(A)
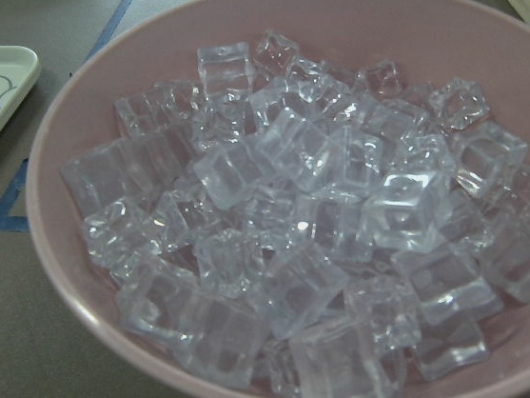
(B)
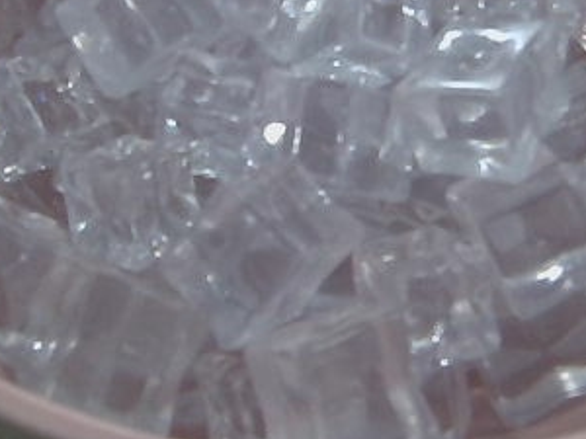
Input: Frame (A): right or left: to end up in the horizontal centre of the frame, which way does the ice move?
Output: left
